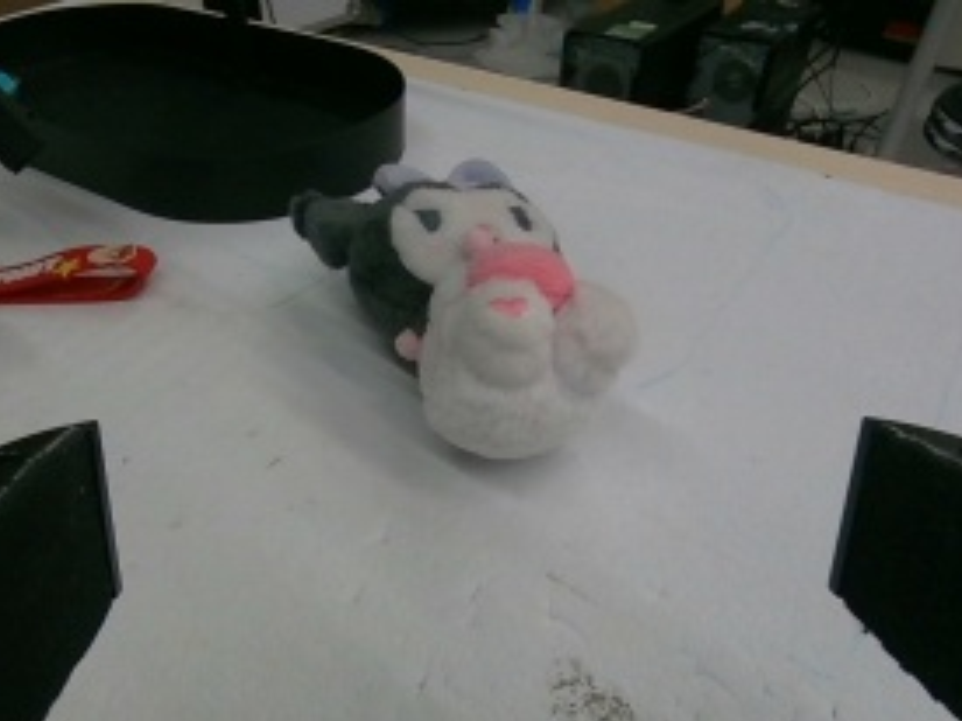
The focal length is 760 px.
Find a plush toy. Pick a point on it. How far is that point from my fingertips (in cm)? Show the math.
Where the fingertips would meet: pixel (450, 478), depth ≈ 11.2 cm
Plush toy: pixel (508, 334), depth ≈ 17.7 cm
Forward = object depth − fingertip depth = 17.7 − 11.2 = 6.5 cm
Right of the fingertips ≈ 1.9 cm
Down from the fingertips ≈ -2.9 cm
Total distance = √(forward² + right² + down²) = √(6.5² + 1.9² + (-2.9)²) = 7.4 cm
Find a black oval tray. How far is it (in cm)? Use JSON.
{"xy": [208, 113], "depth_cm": 41.5}
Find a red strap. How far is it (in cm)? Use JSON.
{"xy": [96, 271], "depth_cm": 27.7}
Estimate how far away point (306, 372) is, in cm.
24.7
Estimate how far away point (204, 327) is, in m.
0.268
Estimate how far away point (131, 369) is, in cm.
25.2
